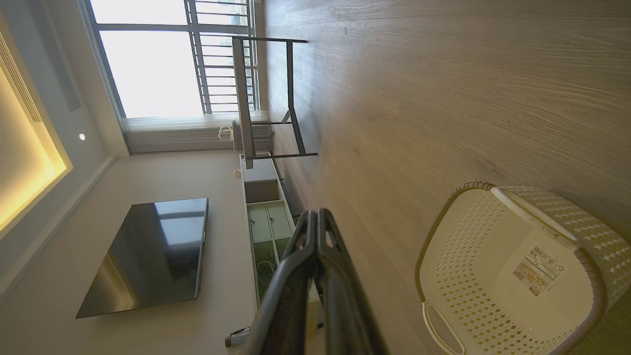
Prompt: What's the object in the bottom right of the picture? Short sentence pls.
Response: It's a cream plastic basket with perforated sides and handles.

Prompt: Depth reading at point x=271, y=120?
Response: roughly 3.43 m

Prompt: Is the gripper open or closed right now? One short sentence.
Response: The gripper is closed, with its fingertips together.

Prompt: Taking 0.2 m as the threshold, is point x=554, y=230 beyond it from the camera?
Response: yep

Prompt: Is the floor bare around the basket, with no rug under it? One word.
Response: Yes

Prompt: When you look at this photo, can you tell me which of the two, point x=344, y=74 or the dark television at x=148, y=257, is positioned farther away from the camera that took it?
Response: the dark television at x=148, y=257

Prompt: Not the pixel distance, the real one: how far is the dark television at x=148, y=257 from point x=75, y=241?
Response: roughly 0.80 m

